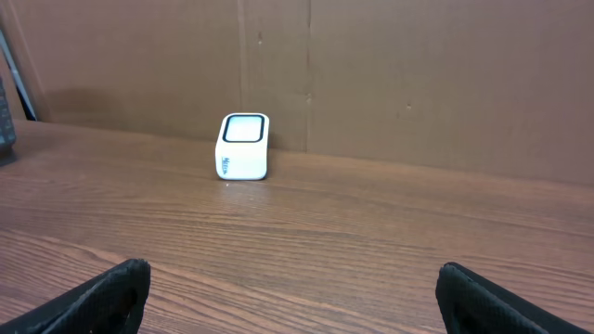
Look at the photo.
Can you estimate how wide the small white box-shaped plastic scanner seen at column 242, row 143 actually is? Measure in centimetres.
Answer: 8.7 centimetres
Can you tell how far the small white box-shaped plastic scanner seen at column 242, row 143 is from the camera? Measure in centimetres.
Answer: 52.5 centimetres
